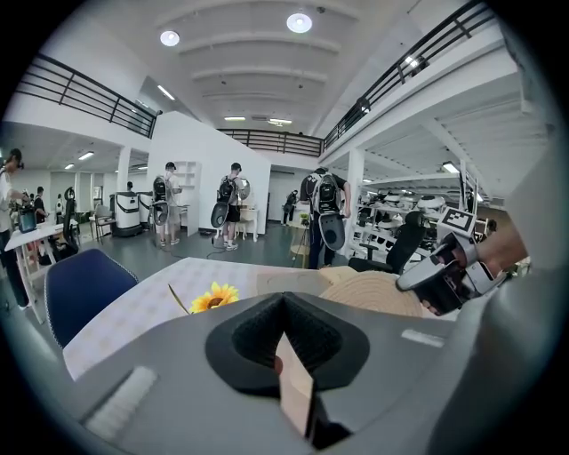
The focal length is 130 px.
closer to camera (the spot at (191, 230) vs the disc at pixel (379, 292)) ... The disc at pixel (379, 292)
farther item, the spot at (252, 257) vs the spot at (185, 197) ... The spot at (185, 197)
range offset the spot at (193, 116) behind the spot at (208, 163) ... 1.34 metres
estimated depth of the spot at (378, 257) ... 2.04 metres
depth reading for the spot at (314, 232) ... 1.70 metres
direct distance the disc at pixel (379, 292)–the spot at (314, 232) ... 1.54 metres
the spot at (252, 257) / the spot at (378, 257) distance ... 2.24 metres
